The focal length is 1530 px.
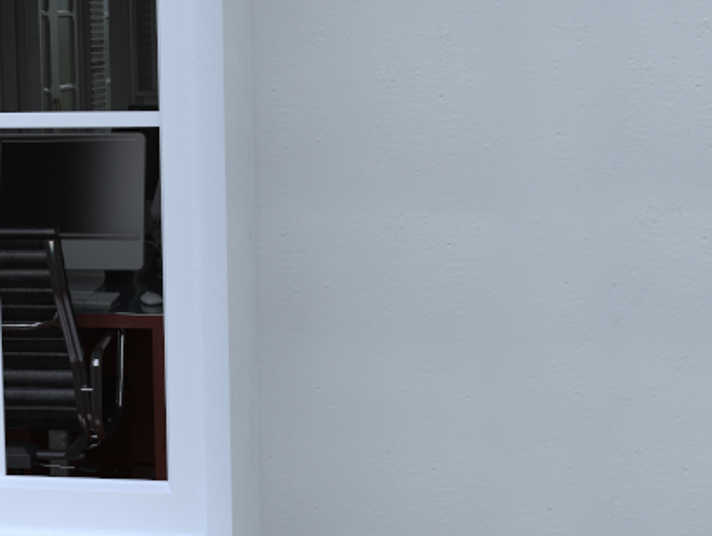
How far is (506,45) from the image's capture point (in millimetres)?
2294

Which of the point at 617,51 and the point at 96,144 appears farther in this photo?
the point at 96,144

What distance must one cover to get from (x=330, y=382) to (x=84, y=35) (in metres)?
7.32

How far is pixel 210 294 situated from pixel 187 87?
305 mm

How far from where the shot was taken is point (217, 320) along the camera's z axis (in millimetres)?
2260

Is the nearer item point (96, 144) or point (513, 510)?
point (513, 510)

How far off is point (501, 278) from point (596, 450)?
30 cm

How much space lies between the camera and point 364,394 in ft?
7.87

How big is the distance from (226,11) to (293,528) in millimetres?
843

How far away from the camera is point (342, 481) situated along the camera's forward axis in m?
2.42

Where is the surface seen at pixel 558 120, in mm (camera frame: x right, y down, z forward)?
(300, -220, 2304)

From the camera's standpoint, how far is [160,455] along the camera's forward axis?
14.4 feet

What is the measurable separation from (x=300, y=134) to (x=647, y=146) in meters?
0.51

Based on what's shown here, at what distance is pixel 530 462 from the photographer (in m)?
2.39

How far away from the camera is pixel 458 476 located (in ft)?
7.89

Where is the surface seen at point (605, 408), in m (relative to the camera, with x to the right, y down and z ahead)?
(0.37, 0.21, 2.37)

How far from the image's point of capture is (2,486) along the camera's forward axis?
2350mm

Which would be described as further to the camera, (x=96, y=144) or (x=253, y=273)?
(x=96, y=144)

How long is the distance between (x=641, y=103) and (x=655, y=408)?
0.46 metres

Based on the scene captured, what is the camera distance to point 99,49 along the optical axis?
9578 millimetres

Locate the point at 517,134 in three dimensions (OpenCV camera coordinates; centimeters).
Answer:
(24, -20, 231)
